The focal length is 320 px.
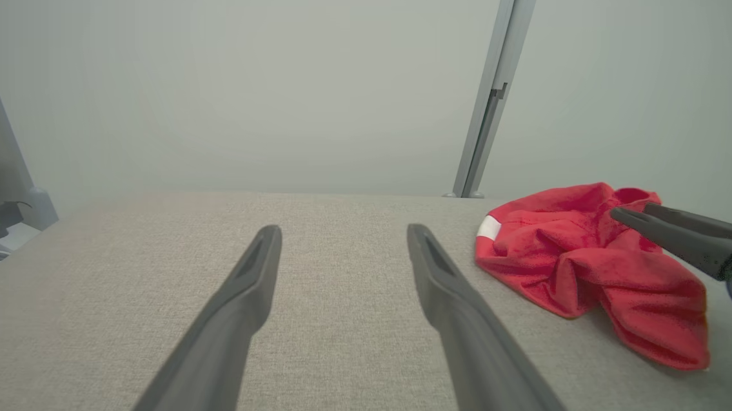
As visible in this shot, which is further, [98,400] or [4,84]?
[4,84]

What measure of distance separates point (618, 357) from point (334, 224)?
27.3 cm

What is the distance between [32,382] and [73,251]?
6.22 inches

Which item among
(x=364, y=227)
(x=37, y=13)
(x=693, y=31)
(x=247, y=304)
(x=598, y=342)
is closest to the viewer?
(x=247, y=304)

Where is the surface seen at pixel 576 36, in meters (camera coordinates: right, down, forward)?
(0.430, -0.347, 0.659)

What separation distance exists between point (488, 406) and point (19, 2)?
2.740ft

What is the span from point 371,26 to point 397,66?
0.087 meters

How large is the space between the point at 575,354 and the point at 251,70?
2.081 feet

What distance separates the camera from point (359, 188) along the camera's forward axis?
0.744 metres

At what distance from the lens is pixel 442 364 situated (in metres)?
0.213

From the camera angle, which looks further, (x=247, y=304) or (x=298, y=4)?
(x=298, y=4)

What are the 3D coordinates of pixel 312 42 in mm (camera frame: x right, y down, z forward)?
(-101, -306, 589)

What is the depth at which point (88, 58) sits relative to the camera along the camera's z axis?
53.5 centimetres

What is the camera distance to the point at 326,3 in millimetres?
562

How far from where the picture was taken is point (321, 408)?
18.1cm

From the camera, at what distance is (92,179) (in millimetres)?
640

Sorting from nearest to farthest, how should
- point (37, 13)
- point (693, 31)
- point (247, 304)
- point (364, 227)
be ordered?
point (247, 304)
point (364, 227)
point (37, 13)
point (693, 31)

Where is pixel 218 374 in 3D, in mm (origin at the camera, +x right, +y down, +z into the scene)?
(-28, 32, 58)

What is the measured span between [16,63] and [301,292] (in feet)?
2.363

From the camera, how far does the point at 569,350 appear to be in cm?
23.4

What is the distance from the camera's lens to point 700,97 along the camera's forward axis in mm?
750

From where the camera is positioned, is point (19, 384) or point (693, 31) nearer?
point (19, 384)

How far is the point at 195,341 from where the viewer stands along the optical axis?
0.061 m
